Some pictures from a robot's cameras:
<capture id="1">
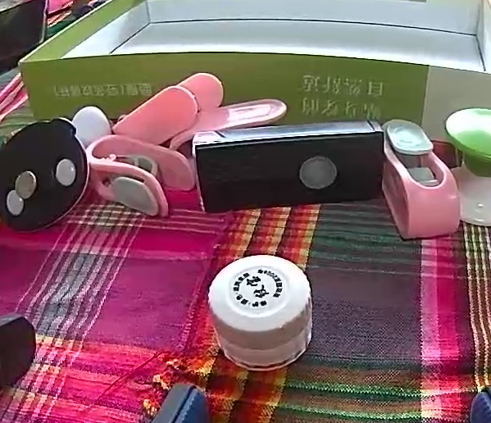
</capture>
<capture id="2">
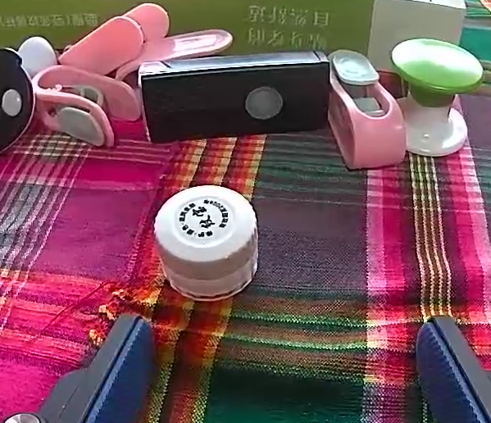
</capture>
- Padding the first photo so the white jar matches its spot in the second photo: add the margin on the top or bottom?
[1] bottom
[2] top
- 1
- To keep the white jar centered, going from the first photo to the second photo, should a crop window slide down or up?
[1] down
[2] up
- 2
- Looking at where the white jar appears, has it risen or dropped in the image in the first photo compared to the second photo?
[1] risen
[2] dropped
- 2
